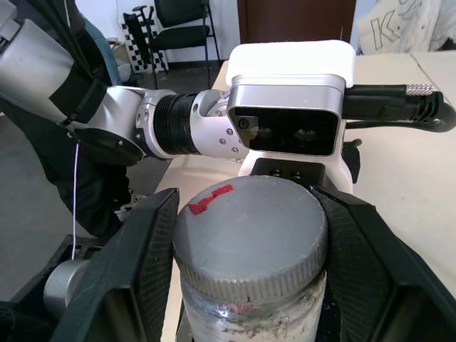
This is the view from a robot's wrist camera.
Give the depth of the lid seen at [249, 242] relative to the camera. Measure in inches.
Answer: Maybe 3.1 inches.
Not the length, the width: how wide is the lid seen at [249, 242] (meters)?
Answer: Looks like 0.045 meters.
